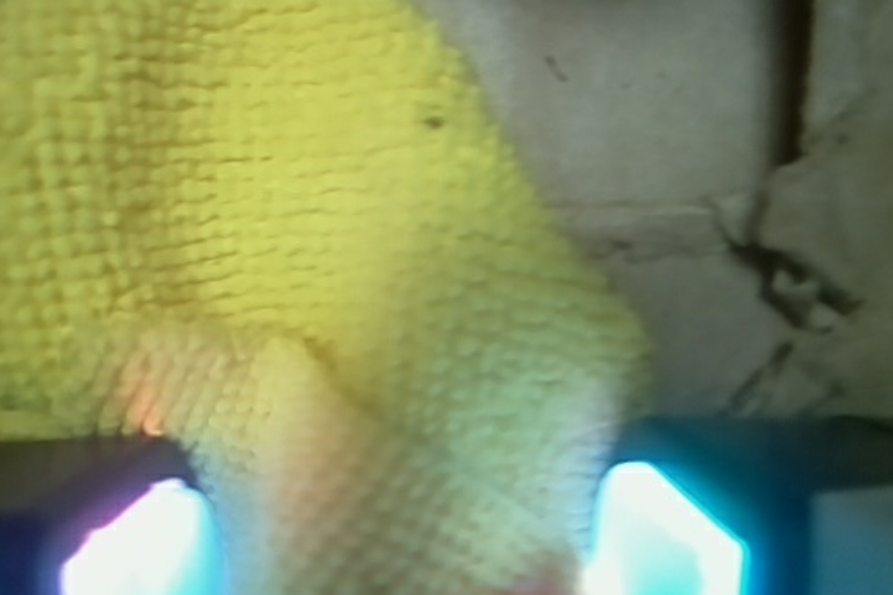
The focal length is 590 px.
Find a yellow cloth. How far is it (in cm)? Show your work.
Location: (171, 181)
Opposite edges: (60, 434), (406, 3)
Size in the image = sqrt((406 - 60)**2 + (434 - 3)**2) = 553 px
Real size ~ 5.3 cm
Depth = focal length * real size / size in the image = 590 * 5.3 / 553 = 5.7 cm
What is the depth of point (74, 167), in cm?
5.3
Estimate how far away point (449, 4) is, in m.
0.06
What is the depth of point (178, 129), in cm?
5.6
